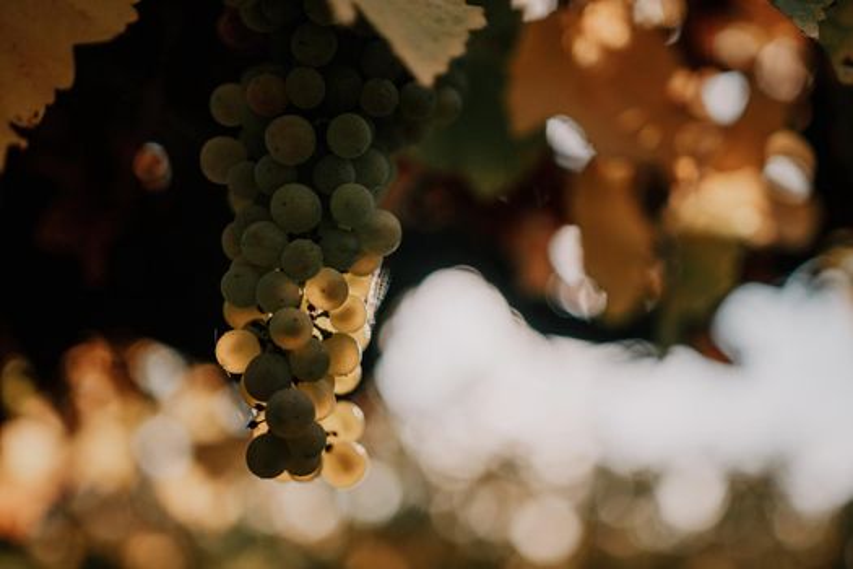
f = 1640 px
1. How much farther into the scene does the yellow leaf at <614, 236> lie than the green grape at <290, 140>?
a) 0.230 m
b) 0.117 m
a
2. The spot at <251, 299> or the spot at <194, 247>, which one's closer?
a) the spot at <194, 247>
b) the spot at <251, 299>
b
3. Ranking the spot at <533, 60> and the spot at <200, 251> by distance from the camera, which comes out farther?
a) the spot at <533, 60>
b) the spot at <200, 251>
b
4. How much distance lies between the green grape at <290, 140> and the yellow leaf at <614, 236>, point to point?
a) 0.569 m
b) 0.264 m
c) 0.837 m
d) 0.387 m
b
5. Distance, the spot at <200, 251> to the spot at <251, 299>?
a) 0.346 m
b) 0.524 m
a
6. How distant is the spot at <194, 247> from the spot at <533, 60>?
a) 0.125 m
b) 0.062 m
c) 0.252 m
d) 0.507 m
c
